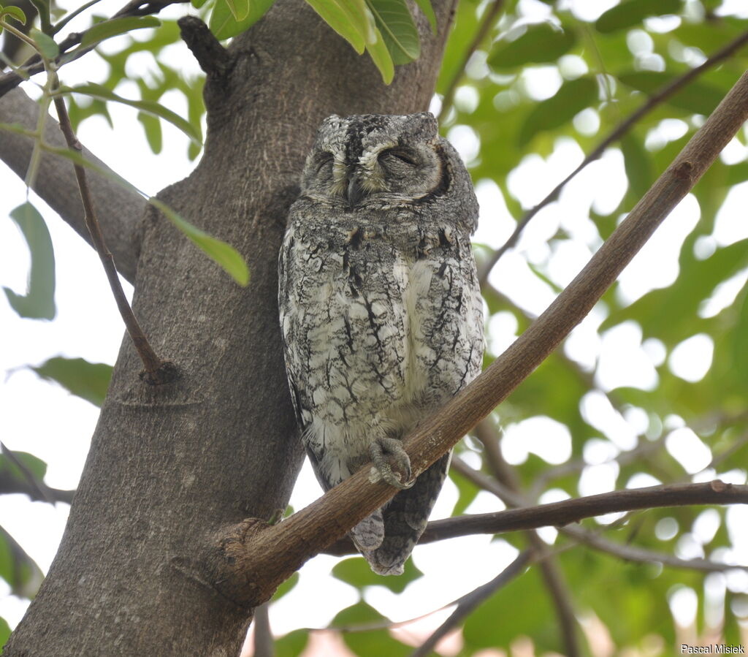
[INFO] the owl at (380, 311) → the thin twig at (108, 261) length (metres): 0.148
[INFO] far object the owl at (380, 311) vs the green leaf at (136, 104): owl
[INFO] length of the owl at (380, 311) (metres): 0.203
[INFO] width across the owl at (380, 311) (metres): 0.091
